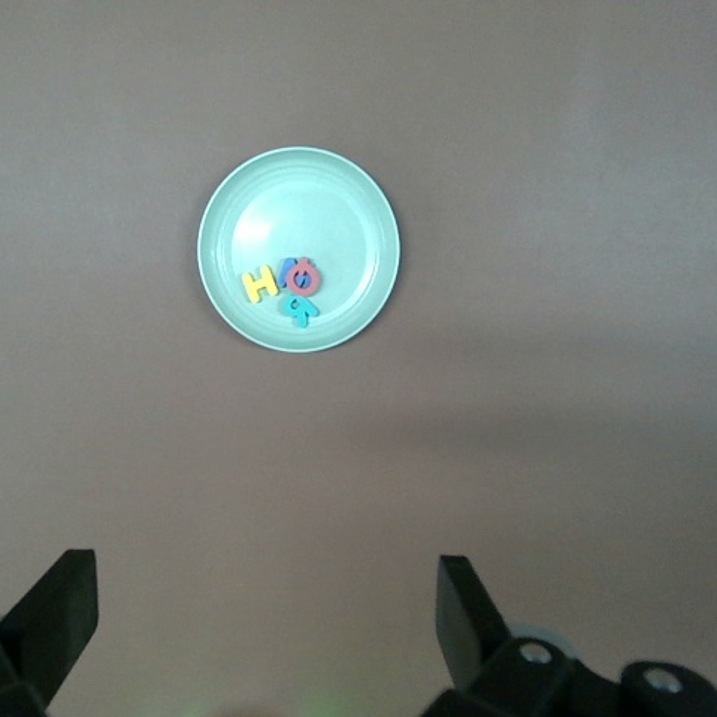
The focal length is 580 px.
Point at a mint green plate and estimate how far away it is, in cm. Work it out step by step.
Location: (295, 202)
Endpoints: (298, 148), (298, 351)
Apparent size = 351 - 148 = 203 px
Actual size ≈ 20.0 cm
Depth = focal length × actual size / apparent size = 580 × 20.0 / 203 = 57.1 cm
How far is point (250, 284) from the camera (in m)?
0.59
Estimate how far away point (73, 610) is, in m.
0.14
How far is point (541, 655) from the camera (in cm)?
10.3
